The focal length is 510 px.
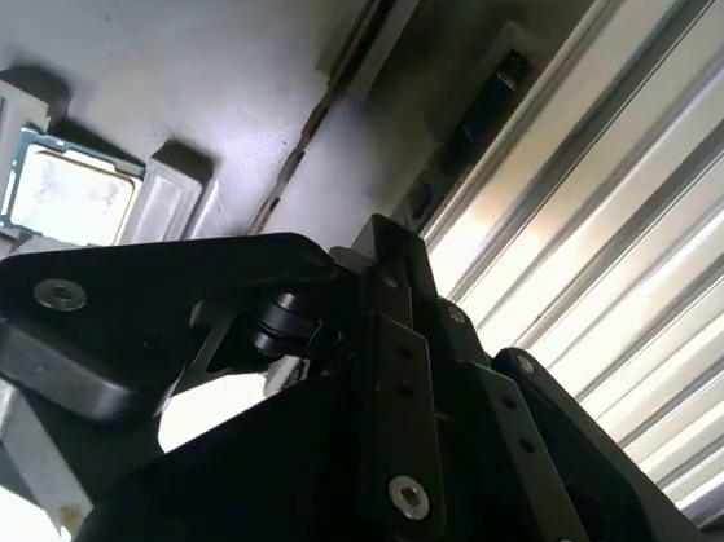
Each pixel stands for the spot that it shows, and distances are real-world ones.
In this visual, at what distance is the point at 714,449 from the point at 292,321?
241 millimetres

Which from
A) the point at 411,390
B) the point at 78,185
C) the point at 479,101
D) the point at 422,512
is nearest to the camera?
the point at 422,512

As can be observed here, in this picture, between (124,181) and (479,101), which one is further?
(124,181)

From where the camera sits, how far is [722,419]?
232 millimetres

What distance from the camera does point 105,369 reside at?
0.067 meters

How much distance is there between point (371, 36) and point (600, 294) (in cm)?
13.3

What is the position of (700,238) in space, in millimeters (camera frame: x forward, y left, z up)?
(184, -124, 12)

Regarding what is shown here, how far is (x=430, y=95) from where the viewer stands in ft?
0.503

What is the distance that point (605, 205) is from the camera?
178 mm

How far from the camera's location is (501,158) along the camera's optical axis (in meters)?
0.170

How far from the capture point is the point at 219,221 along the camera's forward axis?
17.4cm

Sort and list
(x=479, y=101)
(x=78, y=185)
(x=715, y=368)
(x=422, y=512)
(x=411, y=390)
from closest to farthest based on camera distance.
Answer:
(x=422, y=512) < (x=411, y=390) < (x=479, y=101) < (x=78, y=185) < (x=715, y=368)

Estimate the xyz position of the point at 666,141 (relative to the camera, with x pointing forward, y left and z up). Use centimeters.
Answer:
(16.6, -10.1, 4.3)

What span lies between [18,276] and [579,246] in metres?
0.173

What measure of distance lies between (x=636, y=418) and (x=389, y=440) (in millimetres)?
208

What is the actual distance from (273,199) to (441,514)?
12.6cm

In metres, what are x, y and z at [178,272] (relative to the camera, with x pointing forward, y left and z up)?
(0.090, 0.032, 0.000)

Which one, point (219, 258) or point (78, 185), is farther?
point (78, 185)

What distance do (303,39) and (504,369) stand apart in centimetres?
10.5

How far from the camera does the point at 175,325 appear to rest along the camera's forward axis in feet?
0.262

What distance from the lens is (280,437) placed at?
73 mm

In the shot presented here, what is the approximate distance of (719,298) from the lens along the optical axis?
0.647ft

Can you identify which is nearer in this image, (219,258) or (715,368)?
(219,258)
